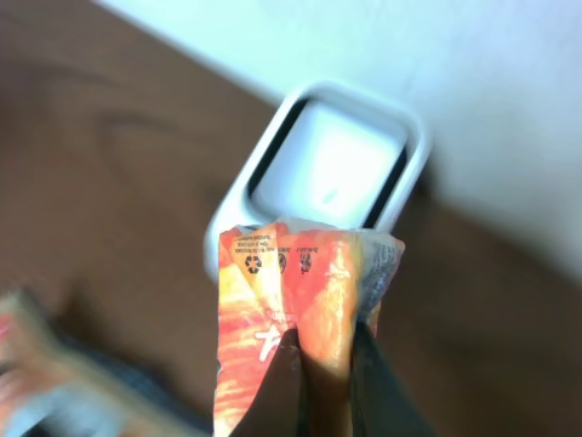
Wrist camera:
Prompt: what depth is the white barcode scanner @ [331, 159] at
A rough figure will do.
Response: Approximately 23 centimetres

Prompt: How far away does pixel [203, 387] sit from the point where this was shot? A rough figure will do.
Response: Approximately 23 centimetres

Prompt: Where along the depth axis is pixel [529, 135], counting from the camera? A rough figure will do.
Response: Approximately 22 centimetres

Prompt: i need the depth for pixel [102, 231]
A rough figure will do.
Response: Approximately 28 centimetres

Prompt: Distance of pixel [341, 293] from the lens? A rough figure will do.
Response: Approximately 8 centimetres

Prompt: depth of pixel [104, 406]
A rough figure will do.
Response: Approximately 20 centimetres

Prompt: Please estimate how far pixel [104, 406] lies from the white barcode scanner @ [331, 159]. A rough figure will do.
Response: Approximately 17 centimetres

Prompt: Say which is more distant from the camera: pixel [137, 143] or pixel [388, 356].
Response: Pixel [137, 143]

